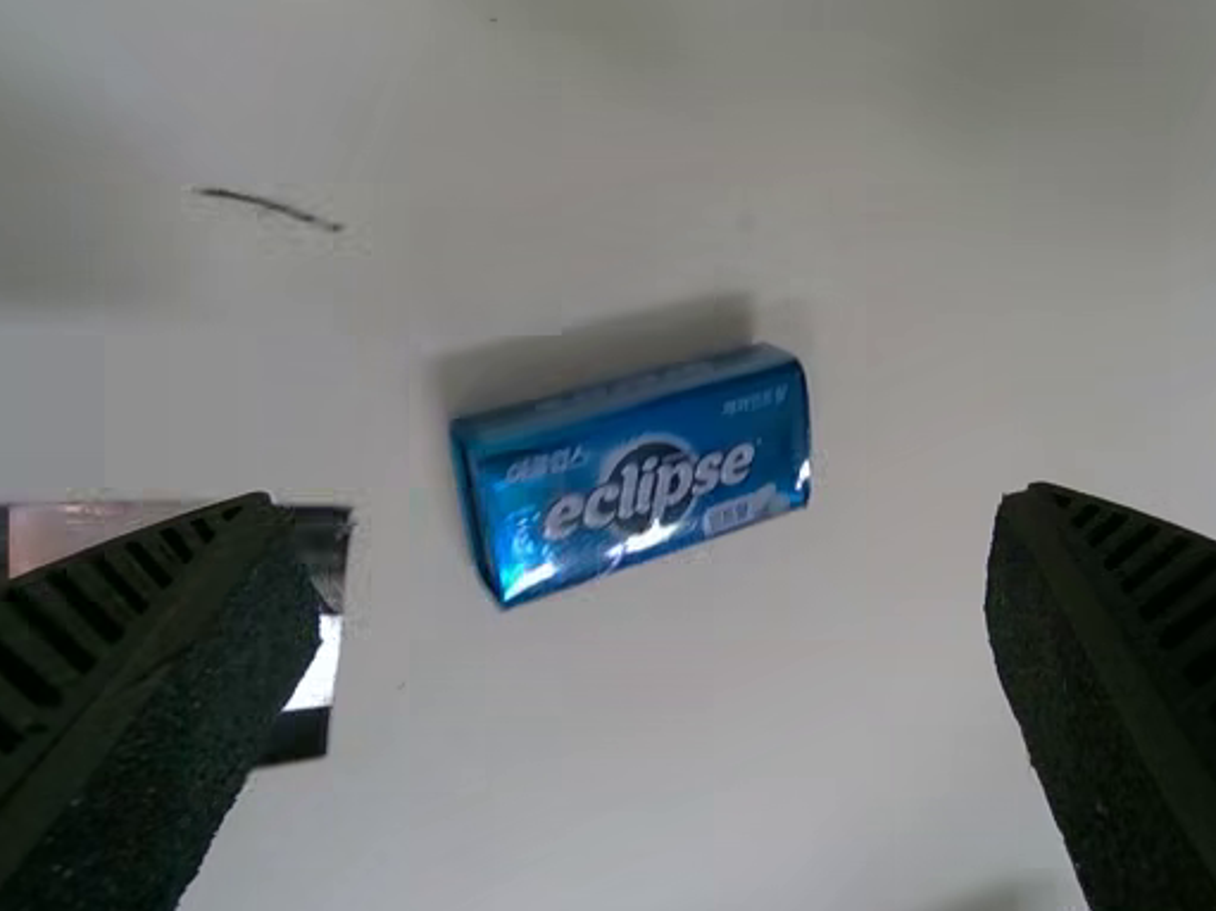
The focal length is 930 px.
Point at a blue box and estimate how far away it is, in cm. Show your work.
Location: (634, 474)
Edge pixels: (618, 382), (660, 555)
Span in the image = √((660 - 618)² + (555 - 382)²) = 178 px
Actual span ≈ 3.6 cm
Distance = focal length × actual span / span in the image = 930 × 3.6 / 178 = 18.8 cm
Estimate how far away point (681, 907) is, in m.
0.272
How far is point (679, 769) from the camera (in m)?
0.251
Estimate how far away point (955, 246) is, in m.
0.235
